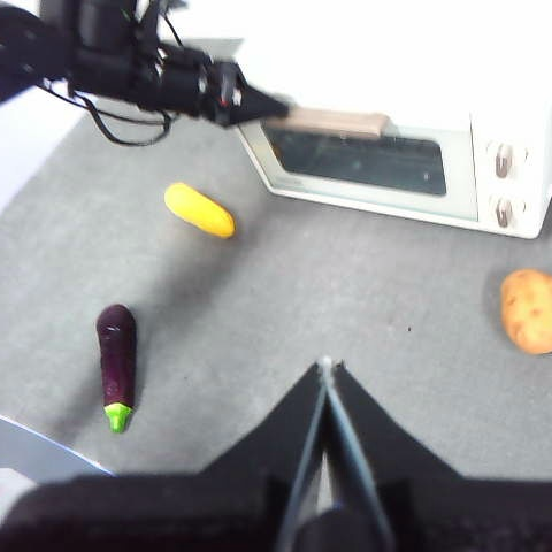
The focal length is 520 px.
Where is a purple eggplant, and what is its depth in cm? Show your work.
Position in the image: (116, 366)
Edge pixels: (116, 305), (116, 431)
Apparent size = 431 - 305 = 126 px
True size ≈ 15.9 cm
Distance = focal length × true size / apparent size = 520 × 15.9 / 126 = 65.6 cm
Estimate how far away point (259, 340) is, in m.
0.626
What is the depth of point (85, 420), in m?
0.626
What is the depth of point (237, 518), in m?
0.053
